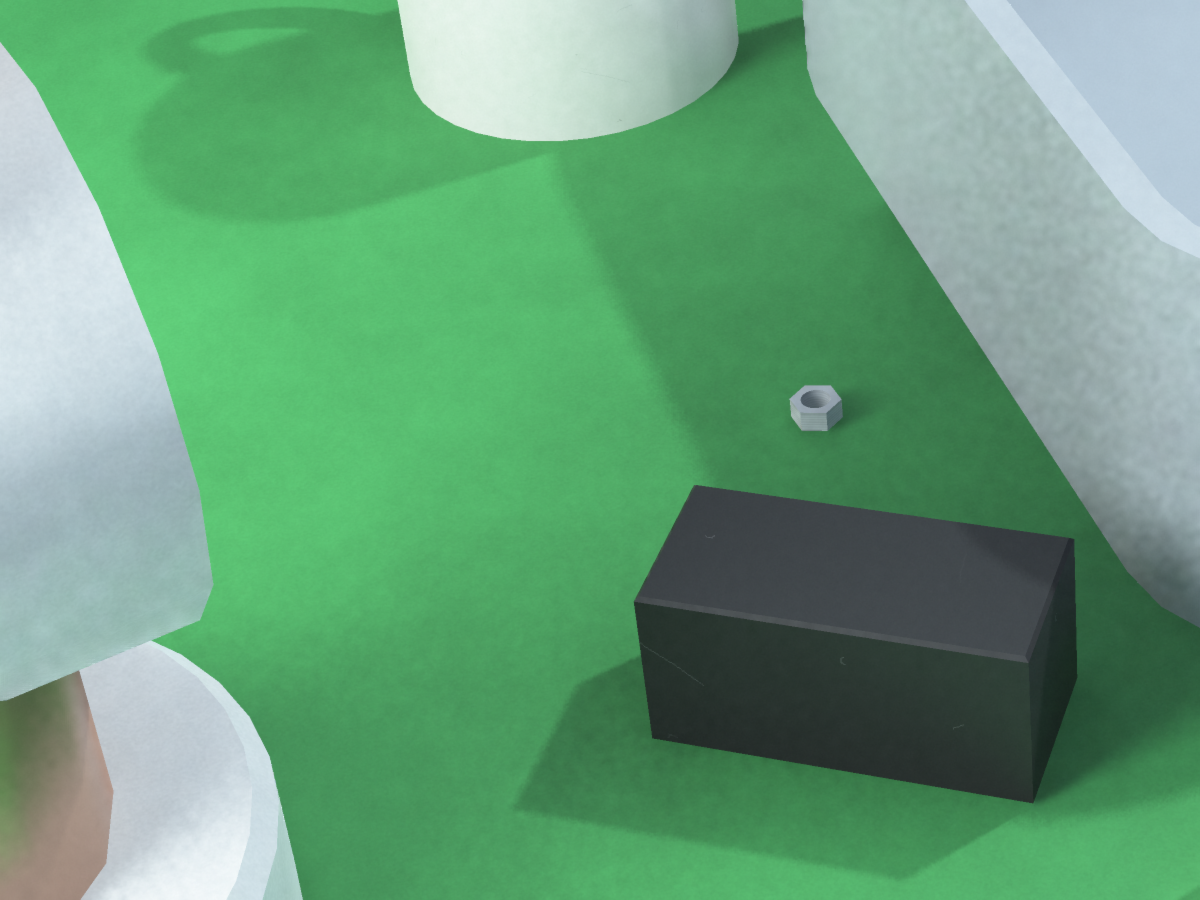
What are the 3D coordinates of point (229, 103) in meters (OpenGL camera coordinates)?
(-0.095, 0.089, -0.802)

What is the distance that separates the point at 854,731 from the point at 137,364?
176 mm

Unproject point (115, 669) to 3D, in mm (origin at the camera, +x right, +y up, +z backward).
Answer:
(-89, -40, -579)

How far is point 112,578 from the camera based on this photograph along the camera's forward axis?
476mm

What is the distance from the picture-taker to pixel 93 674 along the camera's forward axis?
1.898 ft

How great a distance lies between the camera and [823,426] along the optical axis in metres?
0.667

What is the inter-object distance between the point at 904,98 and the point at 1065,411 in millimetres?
96

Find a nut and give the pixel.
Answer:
(816, 407)

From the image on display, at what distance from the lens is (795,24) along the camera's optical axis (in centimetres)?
80.2

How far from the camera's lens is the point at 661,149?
30.03 inches

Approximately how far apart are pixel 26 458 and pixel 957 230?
0.279 meters

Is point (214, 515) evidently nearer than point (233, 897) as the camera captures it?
No

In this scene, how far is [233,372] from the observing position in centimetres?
70.9

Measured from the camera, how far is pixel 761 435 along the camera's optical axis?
2.198 ft

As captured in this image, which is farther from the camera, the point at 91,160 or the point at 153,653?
the point at 91,160

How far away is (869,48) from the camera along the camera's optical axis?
2.343 ft

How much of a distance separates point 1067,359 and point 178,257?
0.758ft

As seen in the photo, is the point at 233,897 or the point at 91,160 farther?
the point at 91,160
